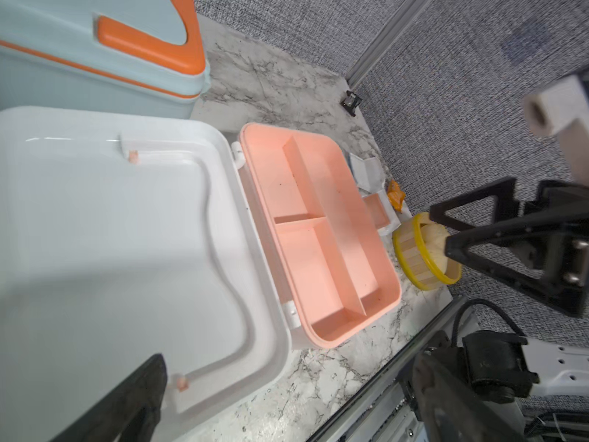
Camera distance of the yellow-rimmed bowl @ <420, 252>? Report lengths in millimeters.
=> 523 mm
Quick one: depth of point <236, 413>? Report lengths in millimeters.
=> 255 mm
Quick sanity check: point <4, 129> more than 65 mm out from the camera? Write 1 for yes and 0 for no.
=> 1
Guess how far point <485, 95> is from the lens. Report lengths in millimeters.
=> 631 mm
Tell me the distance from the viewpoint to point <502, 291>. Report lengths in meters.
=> 0.631 m
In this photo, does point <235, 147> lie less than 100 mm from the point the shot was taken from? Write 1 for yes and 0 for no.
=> 0
